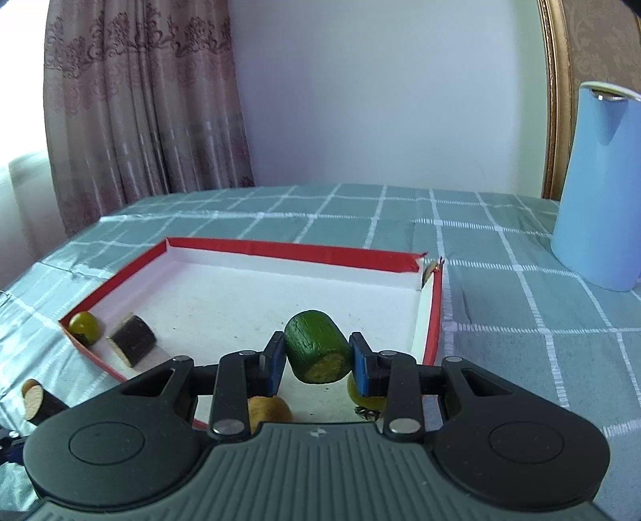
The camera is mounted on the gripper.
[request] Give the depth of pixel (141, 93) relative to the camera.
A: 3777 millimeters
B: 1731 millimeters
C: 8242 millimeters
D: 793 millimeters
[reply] D
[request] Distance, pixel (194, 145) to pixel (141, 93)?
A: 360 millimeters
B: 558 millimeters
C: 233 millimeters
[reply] A
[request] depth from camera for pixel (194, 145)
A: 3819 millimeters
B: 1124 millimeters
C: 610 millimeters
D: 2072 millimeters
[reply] B
